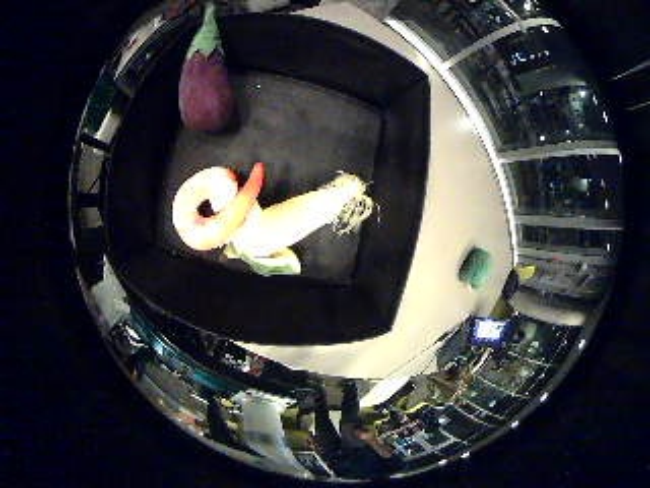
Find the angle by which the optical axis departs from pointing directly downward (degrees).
21
